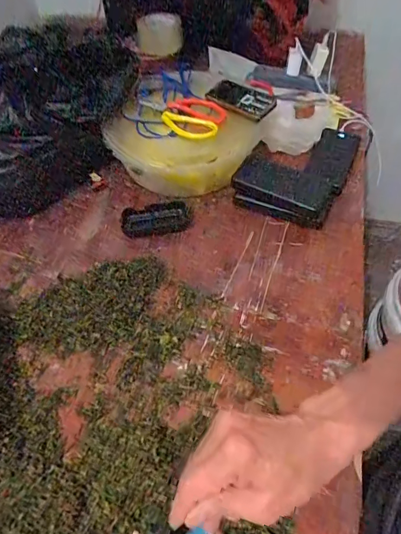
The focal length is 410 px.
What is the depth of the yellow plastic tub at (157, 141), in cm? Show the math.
Edge pixels: (222, 77), (137, 183)
True span ≈ 25.2 cm
Span in the image = √((222 − 137)² + (183 − 77)²) = 136 px
Distance = focal length × true span / span in the image = 410 × 25.2 / 136 = 76.0 cm
